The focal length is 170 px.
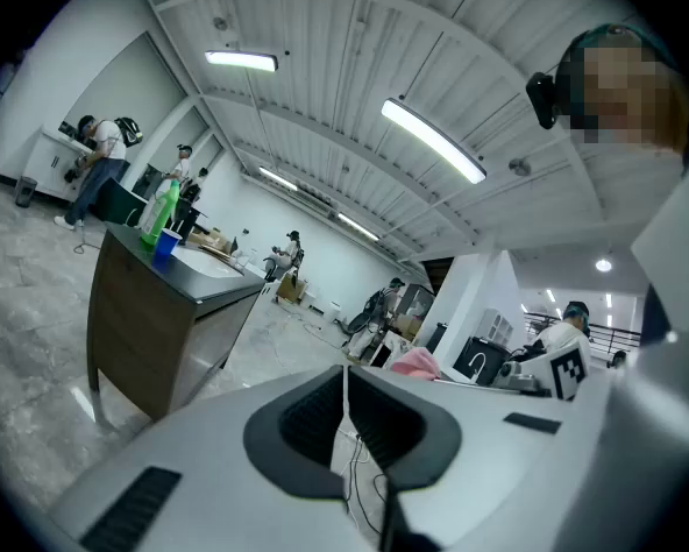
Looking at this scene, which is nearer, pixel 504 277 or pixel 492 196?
pixel 492 196

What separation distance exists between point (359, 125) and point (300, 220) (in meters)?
3.053

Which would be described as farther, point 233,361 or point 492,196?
point 492,196

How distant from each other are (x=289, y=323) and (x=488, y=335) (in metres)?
4.060

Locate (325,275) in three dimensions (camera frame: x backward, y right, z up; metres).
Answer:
(-4.669, -0.512, 0.017)

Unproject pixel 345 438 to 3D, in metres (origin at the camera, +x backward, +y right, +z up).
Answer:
(-1.057, 0.011, -1.254)

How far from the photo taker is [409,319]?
3.381 metres

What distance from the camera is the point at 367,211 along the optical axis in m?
4.000

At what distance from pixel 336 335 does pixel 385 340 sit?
1.497 meters

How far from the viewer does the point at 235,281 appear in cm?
70.4

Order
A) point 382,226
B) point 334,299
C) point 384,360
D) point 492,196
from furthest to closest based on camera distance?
point 334,299 > point 382,226 > point 384,360 > point 492,196

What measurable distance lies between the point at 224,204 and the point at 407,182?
4.804 m

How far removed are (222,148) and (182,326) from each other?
522.7cm

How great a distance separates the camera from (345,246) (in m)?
4.746

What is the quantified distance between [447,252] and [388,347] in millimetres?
2201

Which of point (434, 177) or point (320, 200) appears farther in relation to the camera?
point (320, 200)

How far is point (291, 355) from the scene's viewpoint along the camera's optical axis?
188.9cm

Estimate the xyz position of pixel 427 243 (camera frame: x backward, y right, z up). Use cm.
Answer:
(-390.9, 195.7, 76.2)

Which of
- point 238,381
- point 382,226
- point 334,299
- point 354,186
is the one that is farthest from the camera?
point 334,299

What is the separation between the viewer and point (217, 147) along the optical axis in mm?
3157

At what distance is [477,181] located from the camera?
4.632 feet

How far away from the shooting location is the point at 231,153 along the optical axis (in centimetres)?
364.6

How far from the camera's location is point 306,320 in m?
3.540
